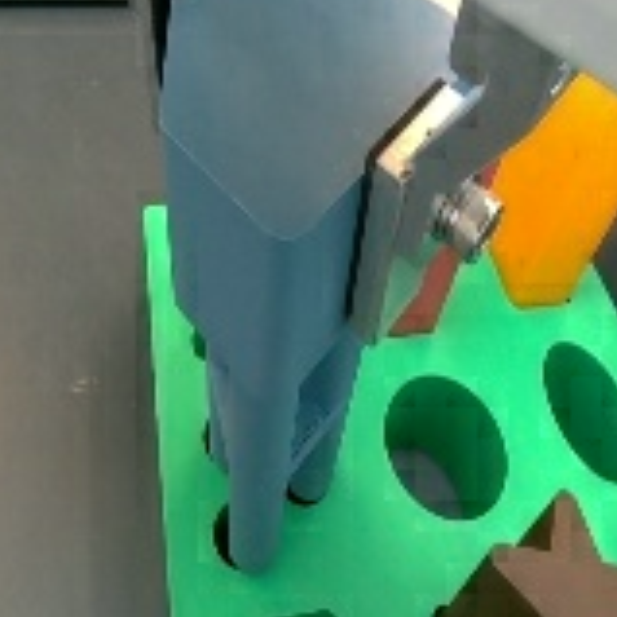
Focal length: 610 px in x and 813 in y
Operator: From where the camera sits, does the point at column 424, row 483 lie nearer than the point at column 56, row 599?
A. No
B. Yes
Robot: A
Operator: From where the camera sits, does the point at column 432, row 490 lie nearer than the point at column 327, row 75?
A. Yes
B. No
Robot: B
Operator: What distance is the point at column 21, row 238 from the camera at?
A. 18.0 centimetres
B. 34.0 centimetres
Robot: B
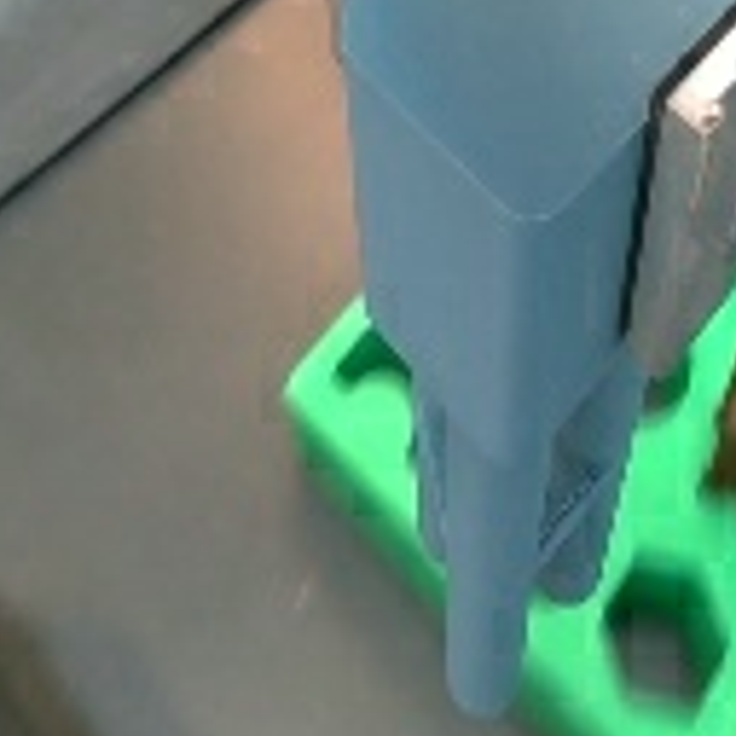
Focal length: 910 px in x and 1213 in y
Operator: From where the camera sits, does the point at column 205, row 55 lie nearer than the point at column 257, row 686?
A. No
B. Yes
Robot: A
Operator: From where the camera sits, does the point at column 611, row 211 lie nearer than the point at column 709, row 350?
A. Yes
B. No
Robot: A
Operator: What distance is the point at column 194, row 472 from the camera at?
A. 67.0 centimetres
B. 47.2 centimetres
Robot: B
